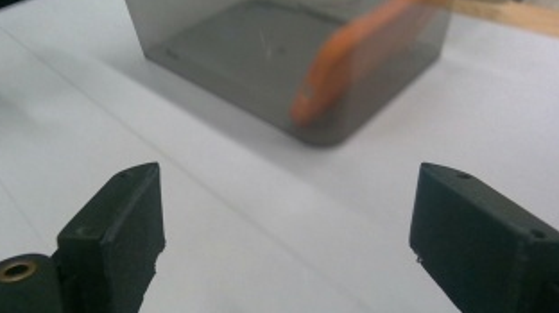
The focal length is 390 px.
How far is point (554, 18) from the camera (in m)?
0.382
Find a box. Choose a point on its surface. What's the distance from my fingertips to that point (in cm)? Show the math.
Where the fingertips would meet: pixel (282, 198), depth ≈ 11.2 cm
Box: pixel (303, 36), depth ≈ 20.1 cm
Ahead = object depth − fingertip depth = 20.1 − 11.2 = 8.9 cm
Right of the fingertips ≈ 1.8 cm
Down from the fingertips ≈ -7.8 cm
Distance = √(ahead² + right² + down²) = √(8.9² + 1.8² + (-7.8)²) = 12.0 cm
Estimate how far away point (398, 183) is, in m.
0.231
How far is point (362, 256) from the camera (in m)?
0.200
